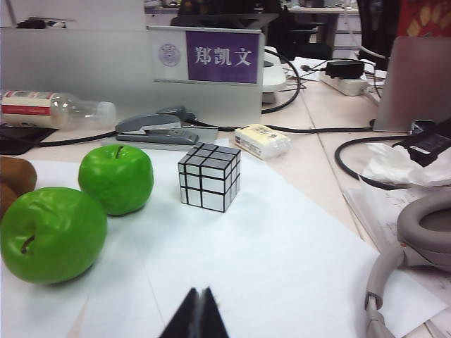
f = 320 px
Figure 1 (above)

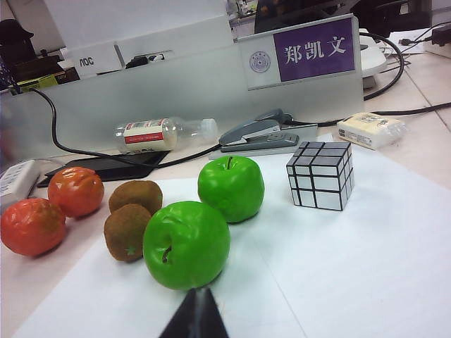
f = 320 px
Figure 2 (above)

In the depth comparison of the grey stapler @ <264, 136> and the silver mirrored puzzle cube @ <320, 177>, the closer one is the silver mirrored puzzle cube.
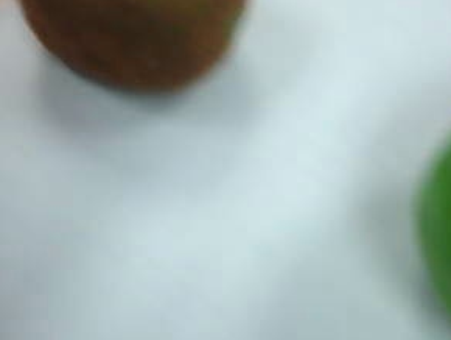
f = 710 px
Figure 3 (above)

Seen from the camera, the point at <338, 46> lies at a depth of 245 mm.
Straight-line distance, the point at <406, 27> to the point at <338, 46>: 26 mm.
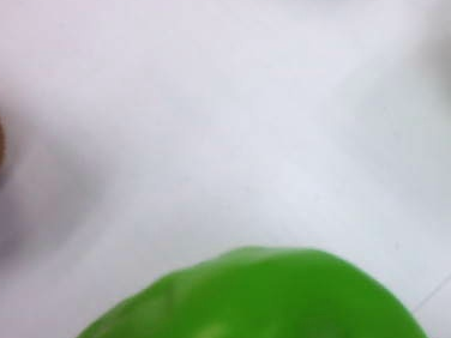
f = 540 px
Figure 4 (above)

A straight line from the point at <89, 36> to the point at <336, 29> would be 88 mm long.
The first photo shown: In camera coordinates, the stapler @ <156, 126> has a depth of 521 mm.
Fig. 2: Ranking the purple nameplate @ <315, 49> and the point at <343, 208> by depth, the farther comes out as the purple nameplate @ <315, 49>.
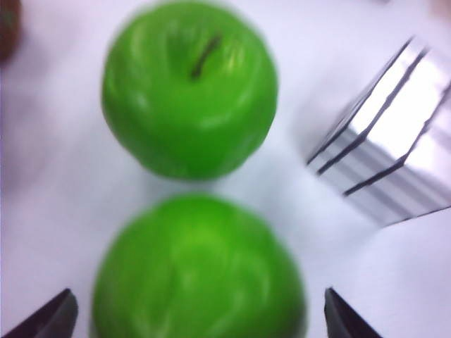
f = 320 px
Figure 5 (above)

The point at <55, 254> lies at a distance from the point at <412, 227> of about 197 mm.
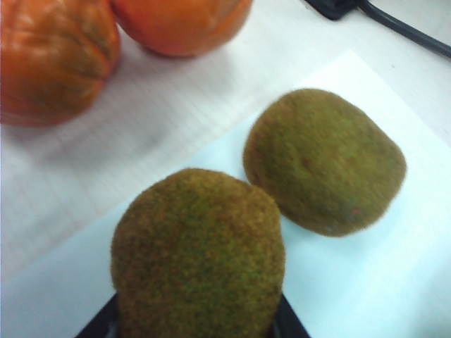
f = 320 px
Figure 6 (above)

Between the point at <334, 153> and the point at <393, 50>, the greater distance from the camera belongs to the point at <393, 50>.
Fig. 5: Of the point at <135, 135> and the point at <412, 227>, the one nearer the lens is the point at <135, 135>.
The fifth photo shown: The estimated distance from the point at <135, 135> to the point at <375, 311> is 153 mm.
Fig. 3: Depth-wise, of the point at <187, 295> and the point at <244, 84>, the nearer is the point at <187, 295>.
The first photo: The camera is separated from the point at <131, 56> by 548 mm.
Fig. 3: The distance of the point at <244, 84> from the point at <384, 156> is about 51 mm.
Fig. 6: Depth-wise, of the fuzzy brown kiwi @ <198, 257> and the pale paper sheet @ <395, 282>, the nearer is the fuzzy brown kiwi.
